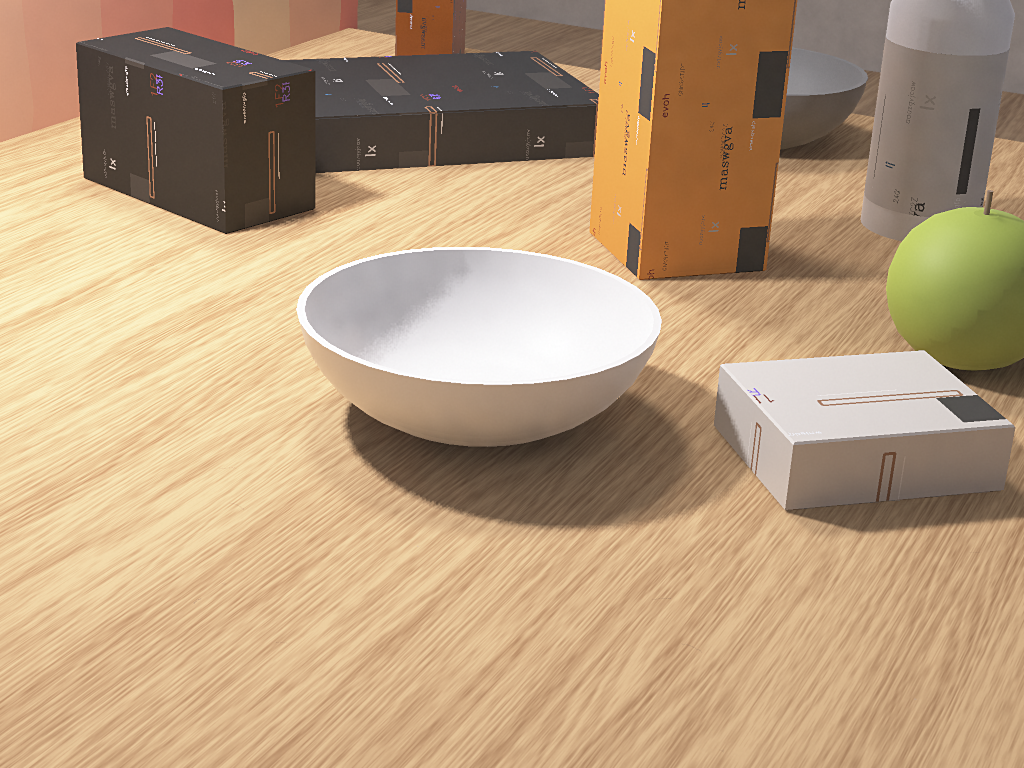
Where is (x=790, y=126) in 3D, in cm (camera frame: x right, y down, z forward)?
(16.2, -14.9, 99.0)

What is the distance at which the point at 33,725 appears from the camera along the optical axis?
0.475m

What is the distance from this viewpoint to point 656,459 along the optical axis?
2.109 ft

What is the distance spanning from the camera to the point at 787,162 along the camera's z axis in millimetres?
1006

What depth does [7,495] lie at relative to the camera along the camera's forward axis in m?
0.594

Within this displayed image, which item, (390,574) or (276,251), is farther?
(276,251)

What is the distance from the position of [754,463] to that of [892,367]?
0.245ft

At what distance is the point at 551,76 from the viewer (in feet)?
3.406

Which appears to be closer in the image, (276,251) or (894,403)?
(894,403)

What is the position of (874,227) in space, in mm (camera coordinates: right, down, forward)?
(190, -82, 896)

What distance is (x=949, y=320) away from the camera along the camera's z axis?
0.702 m

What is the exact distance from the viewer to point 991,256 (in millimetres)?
696

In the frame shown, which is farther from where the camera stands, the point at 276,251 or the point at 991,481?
the point at 276,251

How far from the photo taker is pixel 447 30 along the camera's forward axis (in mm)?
1100

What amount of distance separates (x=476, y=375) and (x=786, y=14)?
0.767 feet

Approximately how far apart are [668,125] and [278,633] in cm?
35.8

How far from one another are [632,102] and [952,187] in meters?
0.184
